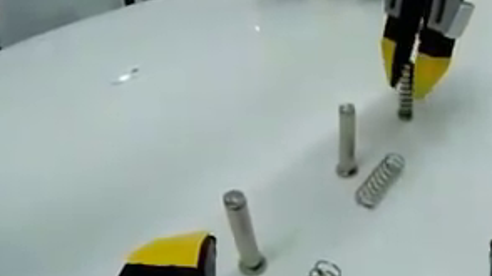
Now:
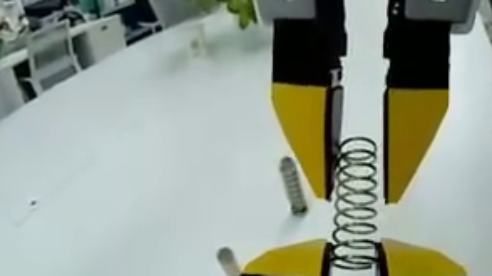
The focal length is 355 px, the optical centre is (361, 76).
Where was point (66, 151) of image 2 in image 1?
[176, 41]
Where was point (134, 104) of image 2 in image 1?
[252, 19]
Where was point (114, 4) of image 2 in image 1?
out of view
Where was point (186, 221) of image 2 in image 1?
[295, 108]
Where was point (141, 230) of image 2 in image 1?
[247, 106]
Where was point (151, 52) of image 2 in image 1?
out of view
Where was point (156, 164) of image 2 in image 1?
[271, 64]
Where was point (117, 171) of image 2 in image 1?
[230, 62]
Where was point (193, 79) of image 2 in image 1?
[312, 11]
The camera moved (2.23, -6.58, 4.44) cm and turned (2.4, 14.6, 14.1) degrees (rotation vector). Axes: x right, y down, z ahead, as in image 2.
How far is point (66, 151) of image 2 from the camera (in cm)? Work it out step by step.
Same point in image 1: (176, 41)
Lens distortion: too large to triangulate
Depth ≈ 43.1 cm
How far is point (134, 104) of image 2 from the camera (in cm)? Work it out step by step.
Same point in image 1: (252, 19)
Lens distortion: too large to triangulate
Depth ≈ 58.8 cm
